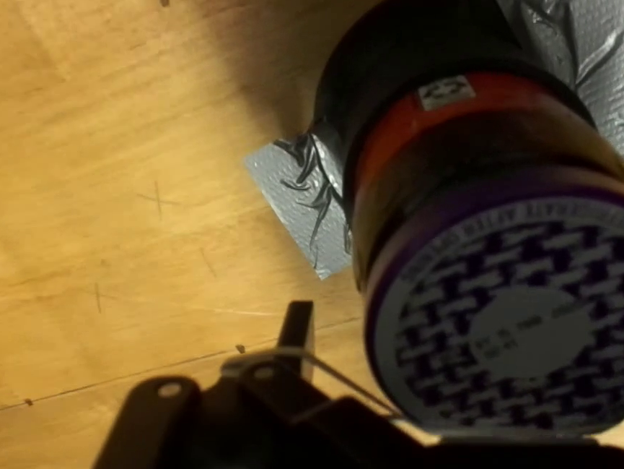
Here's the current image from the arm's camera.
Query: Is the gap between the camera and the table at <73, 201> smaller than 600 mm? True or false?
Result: true
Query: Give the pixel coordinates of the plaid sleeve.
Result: I can't tell, because I don't see any plaid sleeve.
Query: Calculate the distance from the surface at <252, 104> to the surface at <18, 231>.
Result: Estimated: 133 mm.
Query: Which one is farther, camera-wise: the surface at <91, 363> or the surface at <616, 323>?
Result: The surface at <91, 363> is the more distant one.
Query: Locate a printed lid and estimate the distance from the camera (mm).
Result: <531, 338>, 104 mm
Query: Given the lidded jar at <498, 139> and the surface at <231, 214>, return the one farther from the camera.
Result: The surface at <231, 214> is farther.
